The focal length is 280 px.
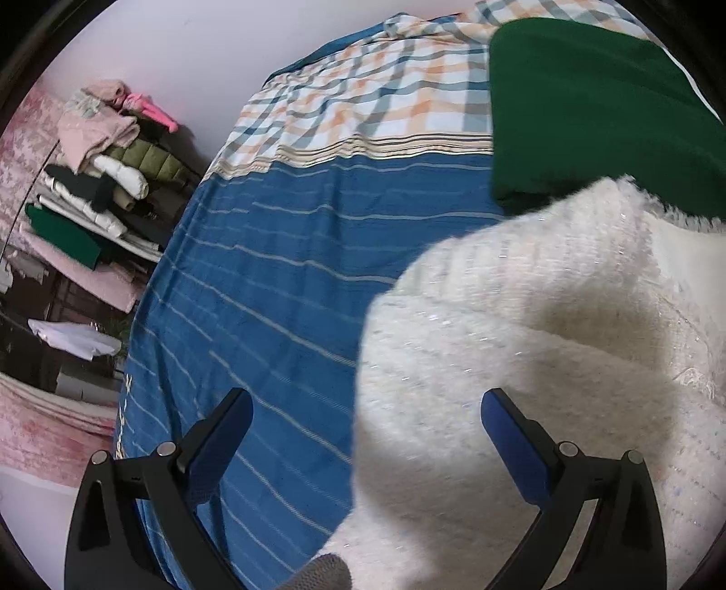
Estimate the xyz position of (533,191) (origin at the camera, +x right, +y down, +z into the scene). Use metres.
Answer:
(0.108, -0.072, 0.139)

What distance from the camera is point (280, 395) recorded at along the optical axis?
0.691 ft

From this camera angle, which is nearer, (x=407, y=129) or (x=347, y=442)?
(x=347, y=442)

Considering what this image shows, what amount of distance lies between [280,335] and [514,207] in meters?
0.211

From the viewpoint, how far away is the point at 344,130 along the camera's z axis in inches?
11.34

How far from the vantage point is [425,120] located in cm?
23.6

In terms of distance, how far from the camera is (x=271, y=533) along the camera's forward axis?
0.548 feet

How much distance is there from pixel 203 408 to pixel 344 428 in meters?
0.191

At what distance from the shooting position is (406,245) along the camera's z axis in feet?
0.655

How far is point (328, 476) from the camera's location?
166 millimetres

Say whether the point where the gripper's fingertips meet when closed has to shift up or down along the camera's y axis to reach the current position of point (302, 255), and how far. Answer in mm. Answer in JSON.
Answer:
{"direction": "up", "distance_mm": 81}

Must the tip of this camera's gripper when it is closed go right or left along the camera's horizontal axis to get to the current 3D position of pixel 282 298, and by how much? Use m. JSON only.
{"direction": "left", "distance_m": 0.074}

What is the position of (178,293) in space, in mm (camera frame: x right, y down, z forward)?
(-306, -21, 382)

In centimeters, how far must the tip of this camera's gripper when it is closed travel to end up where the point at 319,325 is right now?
9.1

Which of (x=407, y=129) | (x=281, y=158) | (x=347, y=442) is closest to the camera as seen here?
(x=347, y=442)

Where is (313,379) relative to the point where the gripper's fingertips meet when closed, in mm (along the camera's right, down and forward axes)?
(-37, 20, 69)

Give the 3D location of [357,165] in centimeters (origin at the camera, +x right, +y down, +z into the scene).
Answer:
(-0.6, -14.4, 25.8)

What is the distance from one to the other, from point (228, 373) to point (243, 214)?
0.215 meters

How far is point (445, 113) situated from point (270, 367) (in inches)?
11.90

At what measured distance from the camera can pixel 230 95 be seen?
820mm

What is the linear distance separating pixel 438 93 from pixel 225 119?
1238mm

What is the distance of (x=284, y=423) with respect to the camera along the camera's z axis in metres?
0.200

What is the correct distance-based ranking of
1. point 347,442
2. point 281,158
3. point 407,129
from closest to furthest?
point 347,442 → point 407,129 → point 281,158

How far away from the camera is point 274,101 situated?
0.469 metres

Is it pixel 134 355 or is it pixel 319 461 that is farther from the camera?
pixel 134 355

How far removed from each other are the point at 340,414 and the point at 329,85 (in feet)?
1.637

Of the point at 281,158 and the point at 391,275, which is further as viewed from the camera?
the point at 281,158
